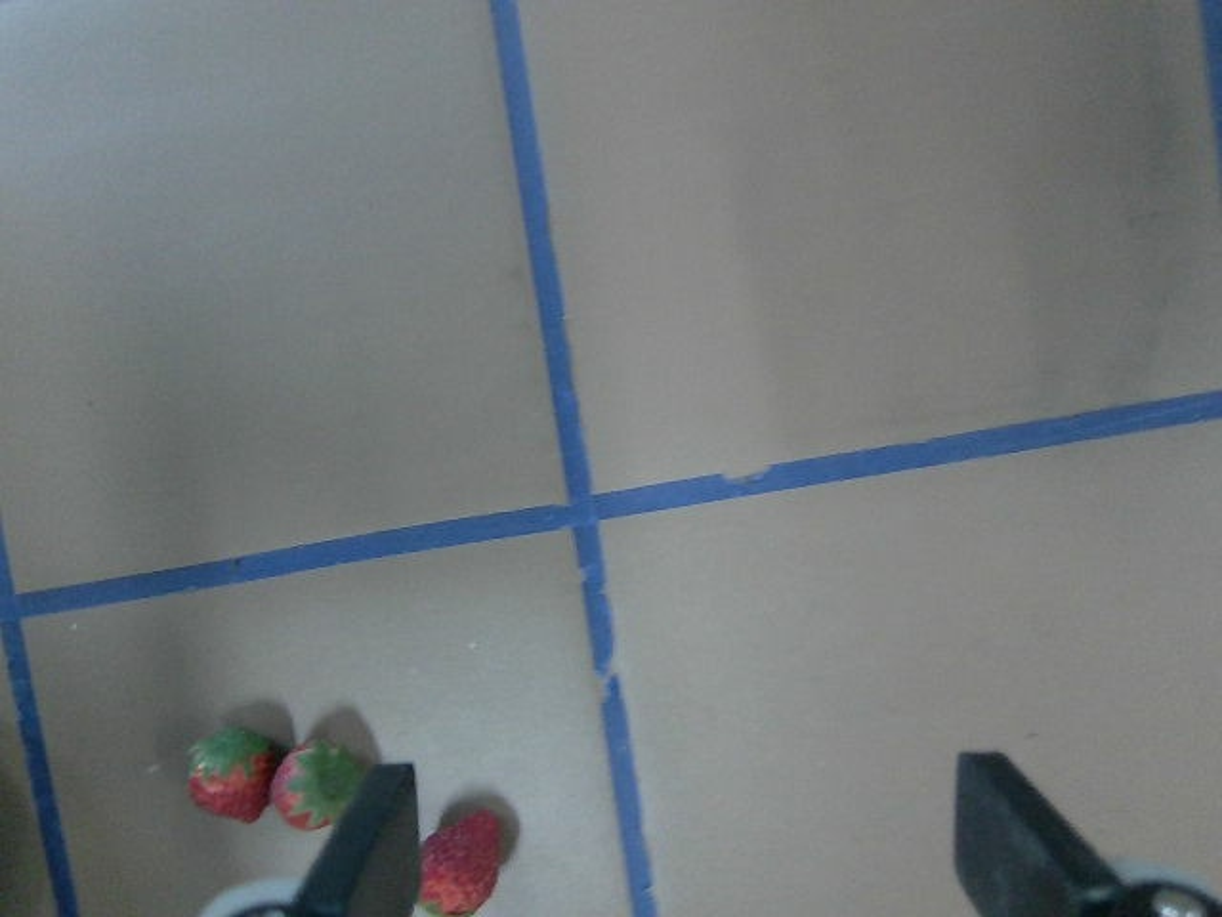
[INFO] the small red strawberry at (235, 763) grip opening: 3.0 centimeters
